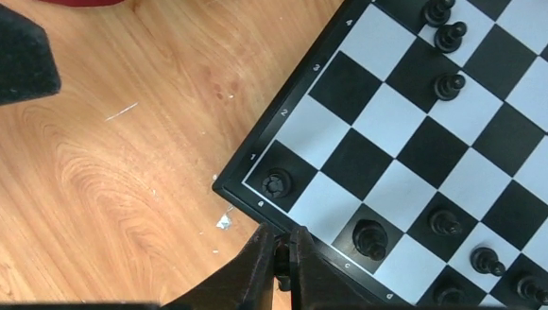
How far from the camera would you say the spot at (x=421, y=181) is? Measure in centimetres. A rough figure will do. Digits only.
23
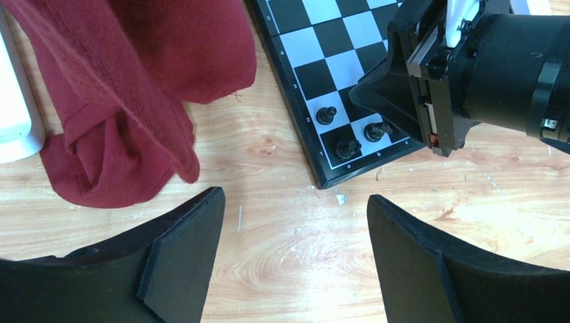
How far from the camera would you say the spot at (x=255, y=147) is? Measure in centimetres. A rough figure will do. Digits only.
28
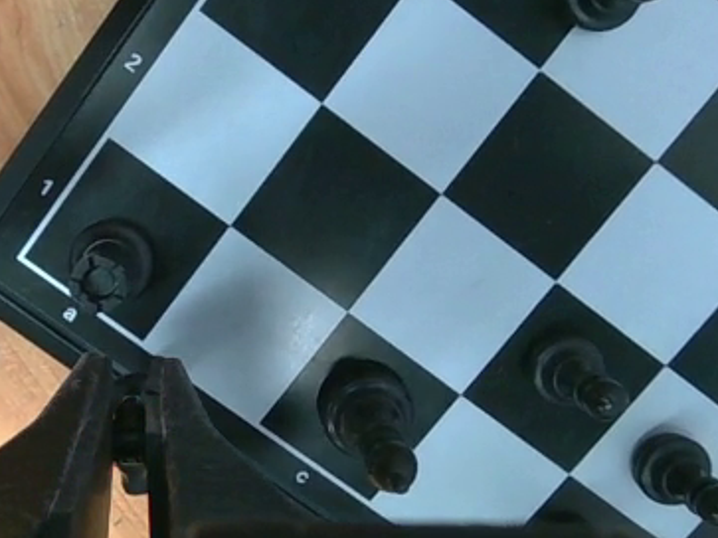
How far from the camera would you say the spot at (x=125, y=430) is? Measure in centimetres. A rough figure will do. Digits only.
11
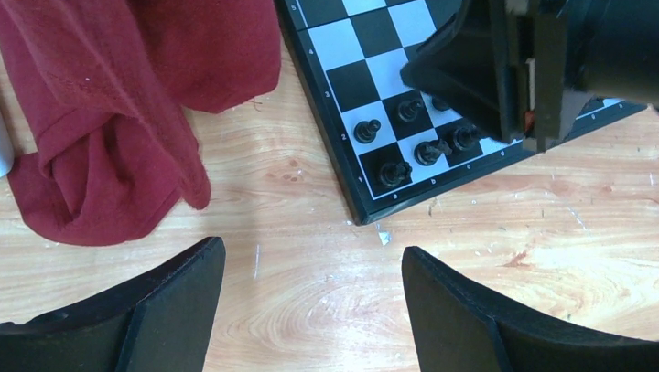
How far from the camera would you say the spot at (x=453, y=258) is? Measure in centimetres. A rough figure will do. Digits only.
30
